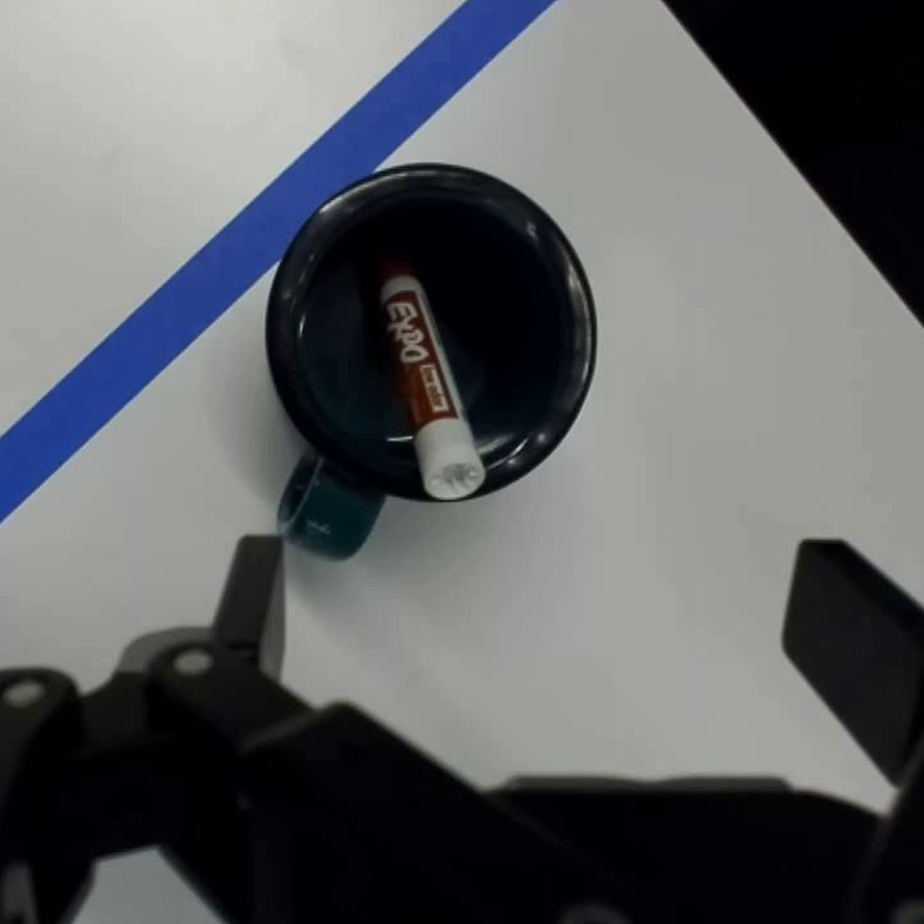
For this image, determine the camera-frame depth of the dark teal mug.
32.9 cm

